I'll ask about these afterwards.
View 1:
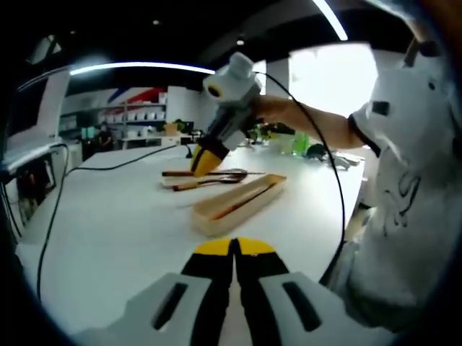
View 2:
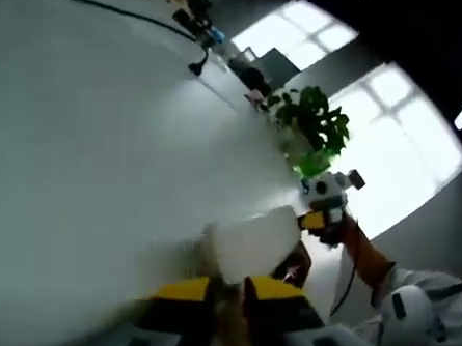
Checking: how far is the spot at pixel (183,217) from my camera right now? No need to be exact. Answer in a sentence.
Along the camera's viewing axis, the spot at pixel (183,217) is 17 cm out.

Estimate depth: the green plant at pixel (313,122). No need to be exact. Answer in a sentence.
From where the picture was taken, the green plant at pixel (313,122) is about 97 cm away.

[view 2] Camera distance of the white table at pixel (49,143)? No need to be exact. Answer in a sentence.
The depth of the white table at pixel (49,143) is 10 cm.

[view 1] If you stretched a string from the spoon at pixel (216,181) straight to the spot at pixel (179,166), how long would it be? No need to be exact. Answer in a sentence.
A straight line from the spoon at pixel (216,181) to the spot at pixel (179,166) would be 19 cm long.

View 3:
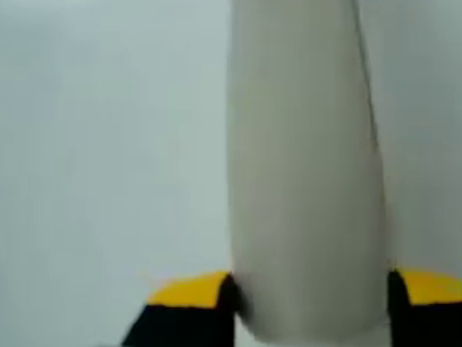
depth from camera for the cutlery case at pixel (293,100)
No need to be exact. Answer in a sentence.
Relative to the camera, the cutlery case at pixel (293,100) sits at a depth of 11 cm.

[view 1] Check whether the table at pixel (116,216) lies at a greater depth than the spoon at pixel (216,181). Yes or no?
no

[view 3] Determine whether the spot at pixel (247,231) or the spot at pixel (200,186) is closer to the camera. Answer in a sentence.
Looking at the spot at pixel (247,231) and the spot at pixel (200,186), what sits nearer the lens is the spot at pixel (247,231).

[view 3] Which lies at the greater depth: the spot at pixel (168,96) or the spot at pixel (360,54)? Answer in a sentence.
Comparing the spot at pixel (168,96) with the spot at pixel (360,54), the object at greater depth is the spot at pixel (168,96).

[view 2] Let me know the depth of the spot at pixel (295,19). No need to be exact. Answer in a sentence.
Relative to the camera, the spot at pixel (295,19) sits at a depth of 306 cm.

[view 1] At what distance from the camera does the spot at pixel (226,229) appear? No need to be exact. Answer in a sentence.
The spot at pixel (226,229) sits 18 cm from the camera.

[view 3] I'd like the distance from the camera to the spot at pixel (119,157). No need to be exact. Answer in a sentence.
The range from the camera to the spot at pixel (119,157) is 19 cm.

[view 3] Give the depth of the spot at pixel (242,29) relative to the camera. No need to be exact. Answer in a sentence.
Relative to the camera, the spot at pixel (242,29) sits at a depth of 12 cm.

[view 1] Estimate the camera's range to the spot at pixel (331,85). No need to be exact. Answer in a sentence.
Looking through the camera, the spot at pixel (331,85) is about 184 cm away.

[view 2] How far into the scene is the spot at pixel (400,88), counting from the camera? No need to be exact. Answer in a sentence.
Along the camera's viewing axis, the spot at pixel (400,88) is 206 cm out.

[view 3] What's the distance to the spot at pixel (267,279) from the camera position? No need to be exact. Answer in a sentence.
The scene depth at the spot at pixel (267,279) is 11 cm.

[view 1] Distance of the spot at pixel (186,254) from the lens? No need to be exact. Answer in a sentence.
The spot at pixel (186,254) lies at roughly 13 cm from the camera.

